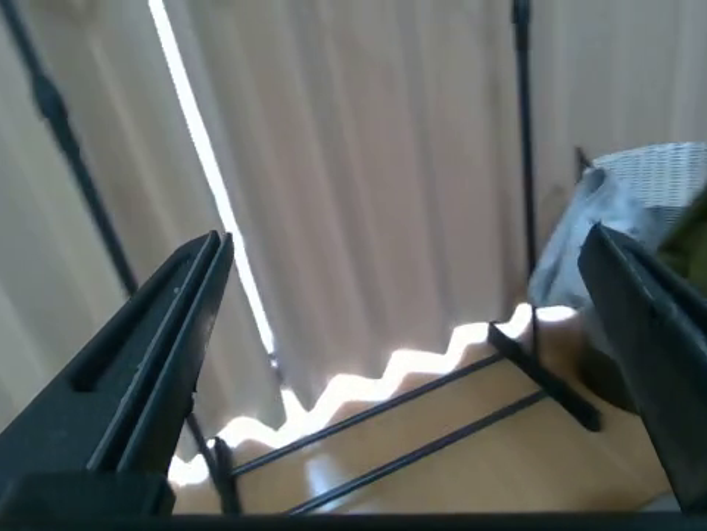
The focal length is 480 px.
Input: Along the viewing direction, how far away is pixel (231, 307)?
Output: about 39.7 in
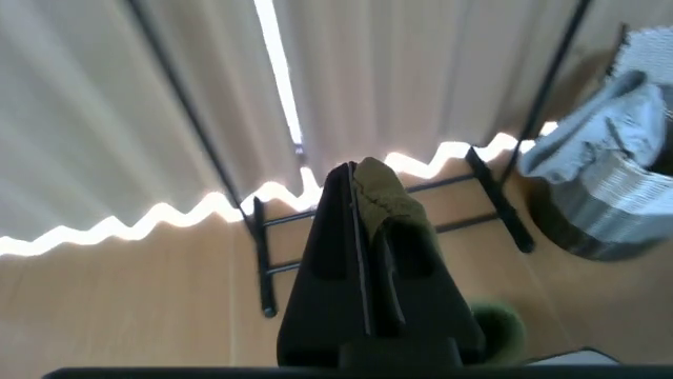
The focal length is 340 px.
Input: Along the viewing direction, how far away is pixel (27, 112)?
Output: about 30.4 in
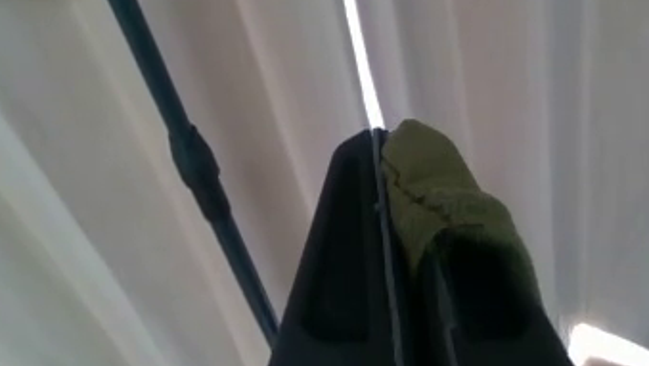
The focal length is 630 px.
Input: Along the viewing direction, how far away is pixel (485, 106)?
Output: about 30.9 in
